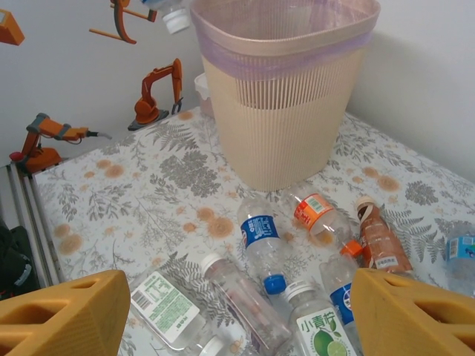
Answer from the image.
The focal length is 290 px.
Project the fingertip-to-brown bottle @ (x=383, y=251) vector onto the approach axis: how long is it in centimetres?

25.3

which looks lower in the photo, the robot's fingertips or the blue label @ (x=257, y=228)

the robot's fingertips

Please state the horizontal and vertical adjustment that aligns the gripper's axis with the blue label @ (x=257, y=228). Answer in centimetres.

right by 3.0, down by 19.9

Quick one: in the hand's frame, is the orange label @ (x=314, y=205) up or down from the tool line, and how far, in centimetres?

down by 17.9

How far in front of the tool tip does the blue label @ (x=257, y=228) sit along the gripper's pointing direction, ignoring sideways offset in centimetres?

30.3

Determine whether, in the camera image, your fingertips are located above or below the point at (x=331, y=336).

above

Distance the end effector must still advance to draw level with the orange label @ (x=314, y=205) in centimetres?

33.5

